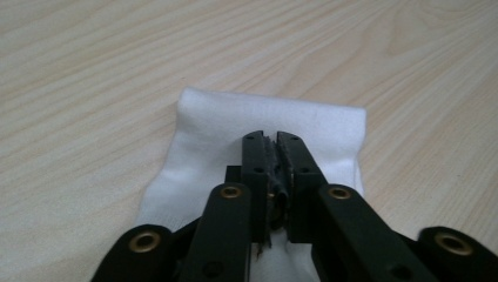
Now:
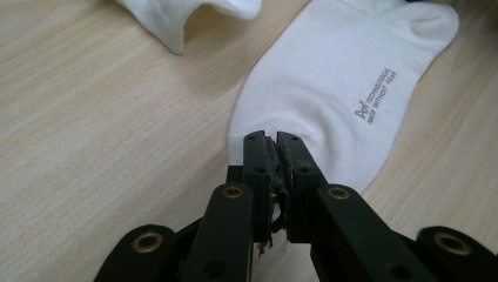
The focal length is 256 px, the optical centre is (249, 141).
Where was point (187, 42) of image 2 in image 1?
out of view
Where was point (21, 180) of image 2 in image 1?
out of view
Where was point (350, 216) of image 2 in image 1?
on the gripper
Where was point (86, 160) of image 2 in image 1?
out of view
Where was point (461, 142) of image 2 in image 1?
out of view
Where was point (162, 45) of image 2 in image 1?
out of view
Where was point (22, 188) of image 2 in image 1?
out of view
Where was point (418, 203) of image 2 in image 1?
out of view
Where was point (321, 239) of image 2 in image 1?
on the gripper
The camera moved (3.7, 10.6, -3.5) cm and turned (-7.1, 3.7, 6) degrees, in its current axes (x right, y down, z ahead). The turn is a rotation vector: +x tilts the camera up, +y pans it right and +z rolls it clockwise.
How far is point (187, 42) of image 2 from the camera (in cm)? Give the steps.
In image 1: out of view, so can't triangulate
Depth by eye ≈ 13.3 cm
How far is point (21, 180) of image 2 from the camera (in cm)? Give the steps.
In image 1: out of view, so can't triangulate
Depth by eye ≈ 9.6 cm
